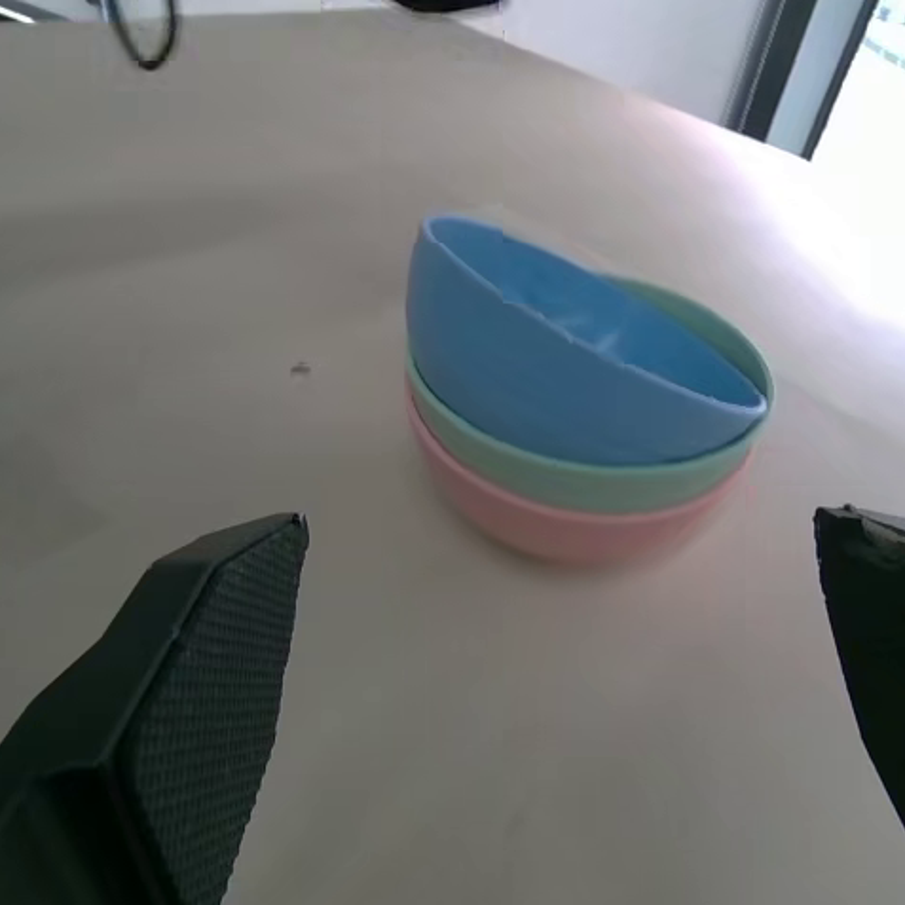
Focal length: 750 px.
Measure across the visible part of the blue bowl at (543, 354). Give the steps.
True size ~ 12.3 cm
Edges: (408, 291), (730, 443)
Apparent size = sqrt((730 - 408)**2 + (443 - 291)**2) = 356 px
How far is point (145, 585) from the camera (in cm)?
7.4
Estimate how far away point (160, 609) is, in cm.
6.9
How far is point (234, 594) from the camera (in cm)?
7.6
